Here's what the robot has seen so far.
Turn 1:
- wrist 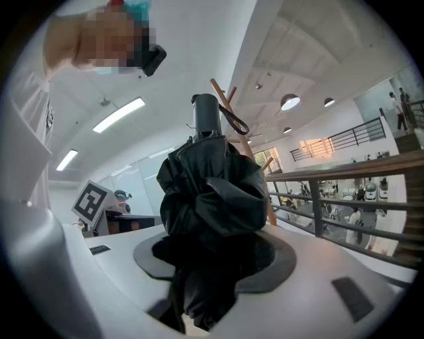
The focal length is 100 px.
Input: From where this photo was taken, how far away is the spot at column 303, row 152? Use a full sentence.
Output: Along the camera's viewing axis, the spot at column 303, row 152 is 4.88 metres out.
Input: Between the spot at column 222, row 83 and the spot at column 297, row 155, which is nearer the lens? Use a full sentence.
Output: Between the spot at column 297, row 155 and the spot at column 222, row 83, the one that comes first in depth is the spot at column 222, row 83.
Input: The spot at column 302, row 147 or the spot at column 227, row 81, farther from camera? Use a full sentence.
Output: Measured from the camera, the farther of the spot at column 302, row 147 and the spot at column 227, row 81 is the spot at column 302, row 147.
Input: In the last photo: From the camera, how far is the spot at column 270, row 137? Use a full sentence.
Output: The spot at column 270, row 137 is at a depth of 5.08 metres.
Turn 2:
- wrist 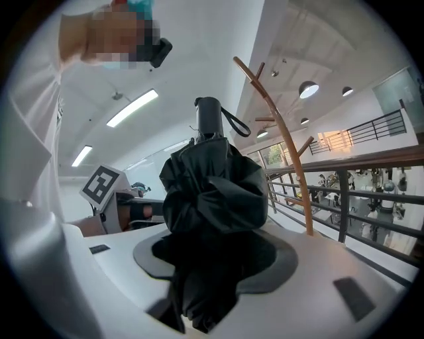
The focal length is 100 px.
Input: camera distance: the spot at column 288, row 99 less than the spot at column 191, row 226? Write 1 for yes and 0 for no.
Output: 0
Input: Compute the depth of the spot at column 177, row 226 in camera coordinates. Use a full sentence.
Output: The z-distance from the camera to the spot at column 177, row 226 is 0.07 metres.
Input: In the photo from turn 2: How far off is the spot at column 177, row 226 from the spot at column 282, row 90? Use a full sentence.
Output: A string stretched from the spot at column 282, row 90 to the spot at column 177, row 226 would measure 4.76 metres.
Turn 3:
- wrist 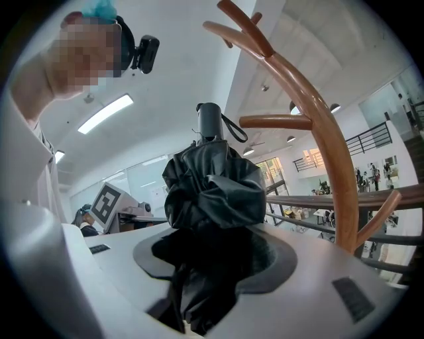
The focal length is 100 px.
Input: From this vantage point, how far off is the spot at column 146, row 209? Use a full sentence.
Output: Seen from the camera, the spot at column 146, row 209 lies at a depth of 0.18 metres.
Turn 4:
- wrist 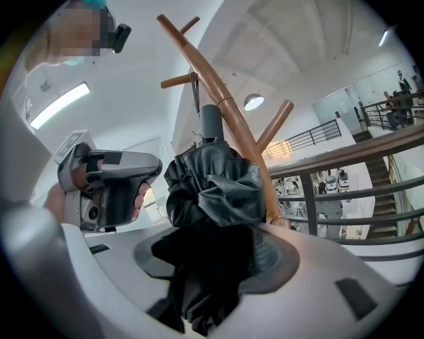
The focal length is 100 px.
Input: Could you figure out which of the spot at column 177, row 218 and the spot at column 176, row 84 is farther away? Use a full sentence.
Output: Ranking the spot at column 177, row 218 and the spot at column 176, row 84 by depth, the farther comes out as the spot at column 176, row 84.
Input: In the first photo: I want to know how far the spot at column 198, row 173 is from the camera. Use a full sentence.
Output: Relative to the camera, the spot at column 198, row 173 sits at a depth of 0.08 metres.
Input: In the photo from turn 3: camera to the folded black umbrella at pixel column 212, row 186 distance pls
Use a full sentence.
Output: From where the picture was taken, the folded black umbrella at pixel column 212, row 186 is about 0.08 metres away.
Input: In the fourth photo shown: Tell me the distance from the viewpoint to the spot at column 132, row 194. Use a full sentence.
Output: The spot at column 132, row 194 has a depth from the camera of 0.12 metres.
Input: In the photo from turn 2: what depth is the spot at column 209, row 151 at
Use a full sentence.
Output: The camera depth at the spot at column 209, row 151 is 0.09 metres.
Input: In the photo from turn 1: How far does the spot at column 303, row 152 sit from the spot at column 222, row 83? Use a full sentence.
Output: The Euclidean distance from the spot at column 222, row 83 to the spot at column 303, row 152 measures 6.51 metres.
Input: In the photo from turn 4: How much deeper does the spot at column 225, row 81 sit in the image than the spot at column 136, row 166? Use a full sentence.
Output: The range offset of the spot at column 225, row 81 beyond the spot at column 136, row 166 is 2.26 metres.
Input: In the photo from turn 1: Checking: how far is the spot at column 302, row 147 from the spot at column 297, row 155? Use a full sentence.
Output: As the crow flies, the spot at column 302, row 147 to the spot at column 297, row 155 is 0.64 metres.
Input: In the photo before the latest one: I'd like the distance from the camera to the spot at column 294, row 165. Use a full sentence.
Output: The camera sees the spot at column 294, row 165 at a depth of 5.33 metres.
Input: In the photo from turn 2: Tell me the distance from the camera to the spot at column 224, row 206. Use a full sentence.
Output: In camera coordinates, the spot at column 224, row 206 has a depth of 0.07 metres.
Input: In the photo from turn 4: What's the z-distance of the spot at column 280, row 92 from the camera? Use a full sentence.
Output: Along the camera's viewing axis, the spot at column 280, row 92 is 3.37 metres out.
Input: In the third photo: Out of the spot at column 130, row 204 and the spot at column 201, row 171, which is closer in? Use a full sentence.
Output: Of the spot at column 130, row 204 and the spot at column 201, row 171, the camera is closer to the spot at column 201, row 171.
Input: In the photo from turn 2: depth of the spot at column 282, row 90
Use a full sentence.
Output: The estimated depth of the spot at column 282, row 90 from the camera is 2.70 metres.
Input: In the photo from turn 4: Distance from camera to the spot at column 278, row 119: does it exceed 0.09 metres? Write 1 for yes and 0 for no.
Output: 1
